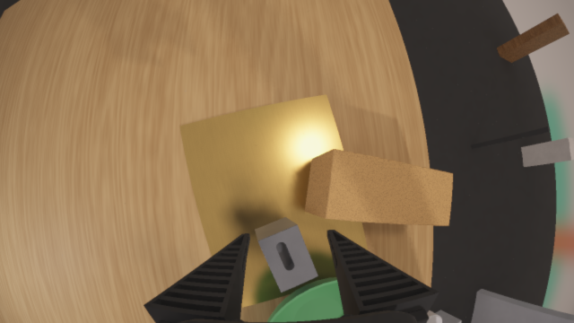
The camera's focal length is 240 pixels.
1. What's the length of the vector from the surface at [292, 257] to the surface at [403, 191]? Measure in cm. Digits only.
14.5
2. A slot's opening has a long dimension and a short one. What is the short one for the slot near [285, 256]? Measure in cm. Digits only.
1.1
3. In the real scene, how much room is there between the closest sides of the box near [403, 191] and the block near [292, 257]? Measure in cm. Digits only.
2.6
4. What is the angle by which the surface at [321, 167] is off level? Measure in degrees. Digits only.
90
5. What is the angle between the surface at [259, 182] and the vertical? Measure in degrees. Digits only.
90
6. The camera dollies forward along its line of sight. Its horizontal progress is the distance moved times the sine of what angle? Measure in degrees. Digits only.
12
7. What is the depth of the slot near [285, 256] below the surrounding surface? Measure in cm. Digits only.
1.6
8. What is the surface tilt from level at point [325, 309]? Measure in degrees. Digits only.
0
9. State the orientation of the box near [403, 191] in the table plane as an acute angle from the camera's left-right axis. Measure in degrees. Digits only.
8
